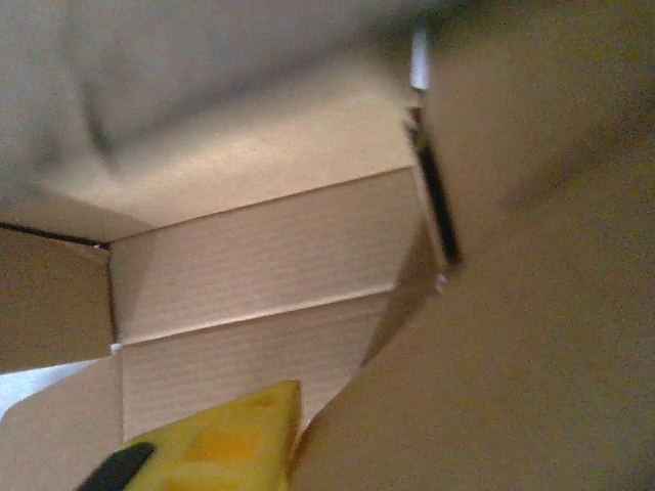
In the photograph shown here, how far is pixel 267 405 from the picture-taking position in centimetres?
7.8
